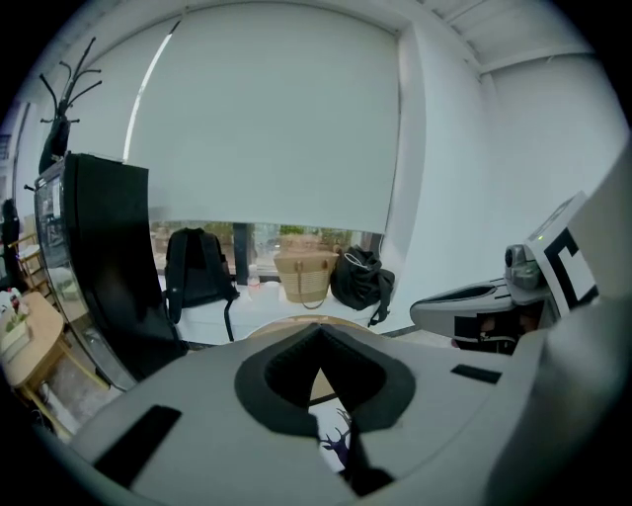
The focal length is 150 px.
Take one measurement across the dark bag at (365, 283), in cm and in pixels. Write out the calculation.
Real size: about 27.5 cm
Endpoints: (347, 305), (381, 265)
Size in pixels = sqrt((381 - 347)^2 + (305 - 265)^2) = 52 px
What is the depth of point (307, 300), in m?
0.759
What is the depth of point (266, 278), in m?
0.881
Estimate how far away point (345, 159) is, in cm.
71.1
